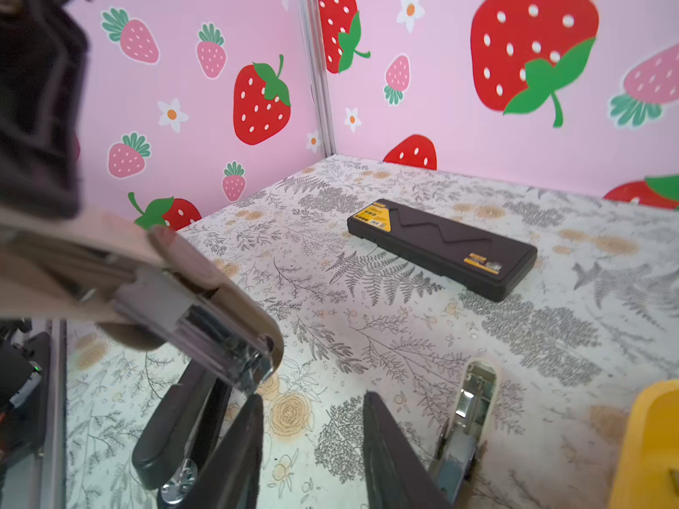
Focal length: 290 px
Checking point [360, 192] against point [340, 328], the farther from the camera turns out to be point [360, 192].
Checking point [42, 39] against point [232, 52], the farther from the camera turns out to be point [232, 52].
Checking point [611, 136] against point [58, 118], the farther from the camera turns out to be point [611, 136].
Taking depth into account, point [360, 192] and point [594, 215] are 14.5 inches apart.
